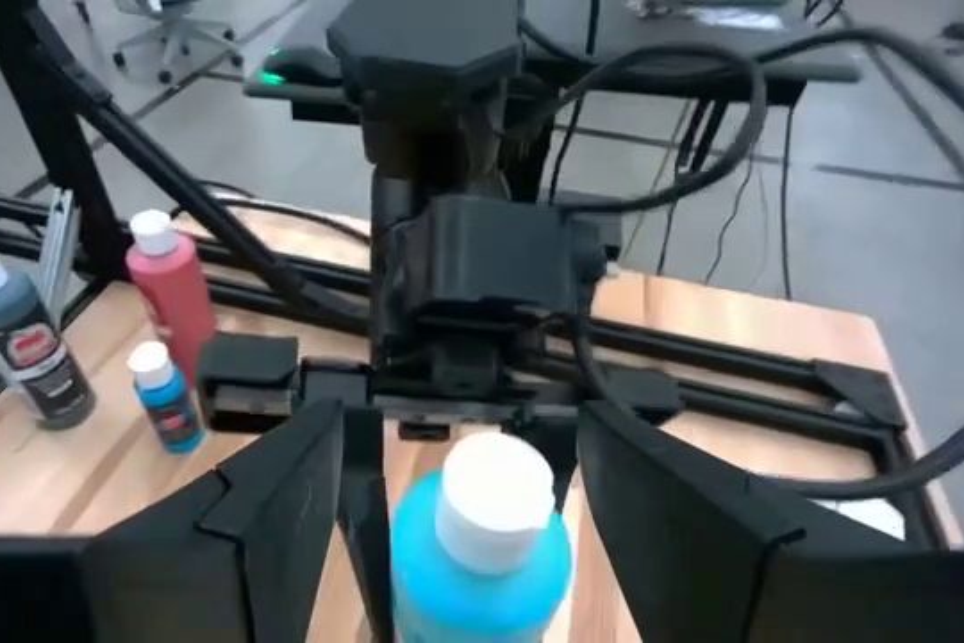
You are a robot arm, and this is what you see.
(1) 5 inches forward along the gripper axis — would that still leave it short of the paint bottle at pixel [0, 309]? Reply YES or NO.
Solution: YES
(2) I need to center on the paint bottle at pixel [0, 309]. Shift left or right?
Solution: left
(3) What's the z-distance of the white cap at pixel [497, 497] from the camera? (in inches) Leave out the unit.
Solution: 5
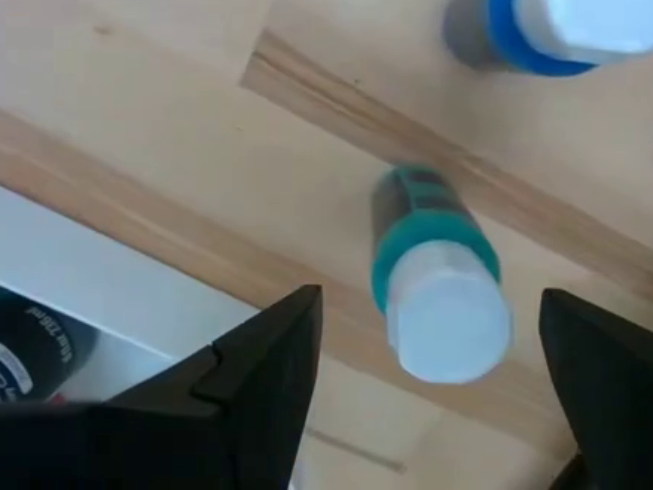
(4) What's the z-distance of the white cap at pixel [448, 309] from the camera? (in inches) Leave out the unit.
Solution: 4
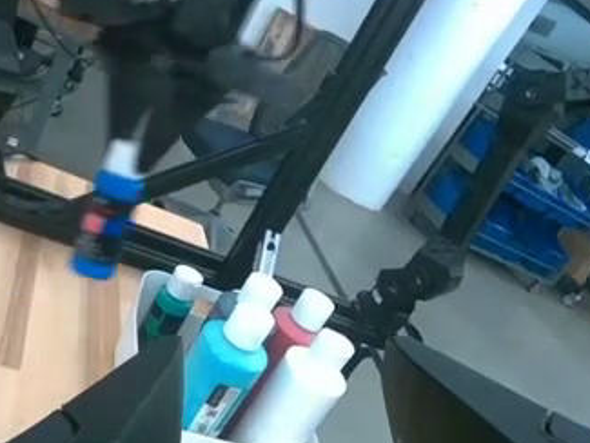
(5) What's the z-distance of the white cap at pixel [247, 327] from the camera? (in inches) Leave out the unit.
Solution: 15
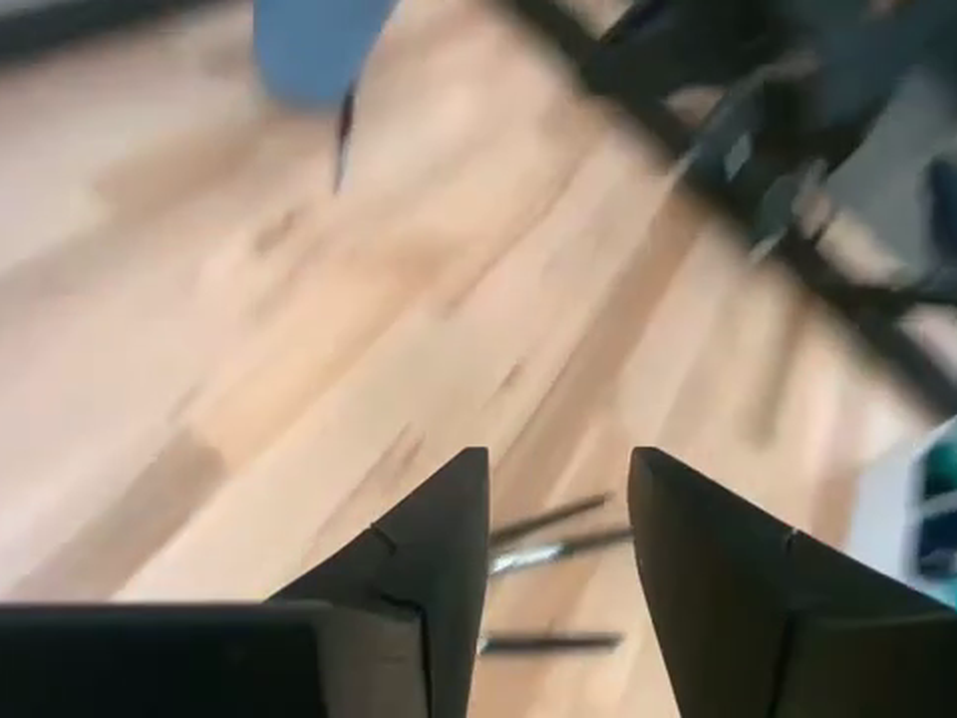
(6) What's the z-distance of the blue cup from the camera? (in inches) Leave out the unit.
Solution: 14
